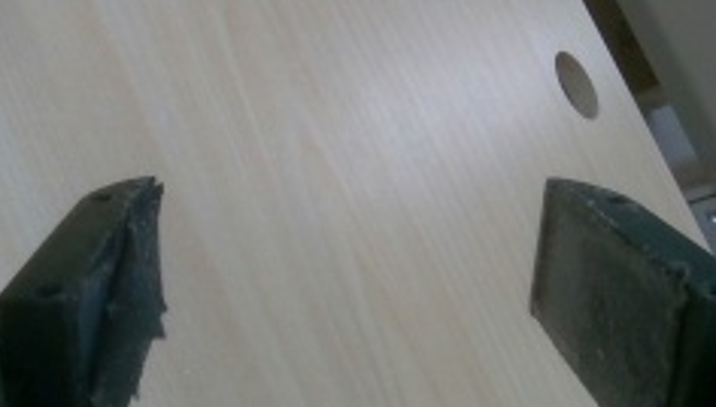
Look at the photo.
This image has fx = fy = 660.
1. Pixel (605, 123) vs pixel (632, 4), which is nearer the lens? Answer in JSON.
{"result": "pixel (605, 123)"}
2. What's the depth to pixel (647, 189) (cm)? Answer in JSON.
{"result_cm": 48.5}
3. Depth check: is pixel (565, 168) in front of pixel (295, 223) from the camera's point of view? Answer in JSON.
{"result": false}
